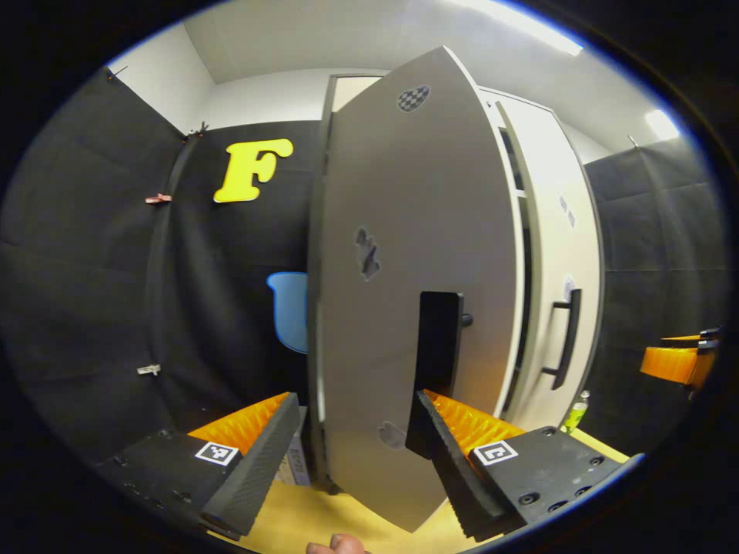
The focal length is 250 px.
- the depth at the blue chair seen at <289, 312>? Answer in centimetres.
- Approximately 83.9 cm
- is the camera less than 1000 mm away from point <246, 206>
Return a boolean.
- True
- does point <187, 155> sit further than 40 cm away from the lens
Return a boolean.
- True
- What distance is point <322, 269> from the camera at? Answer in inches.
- Approximately 14.1 in
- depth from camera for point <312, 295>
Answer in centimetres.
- Approximately 36.3 cm
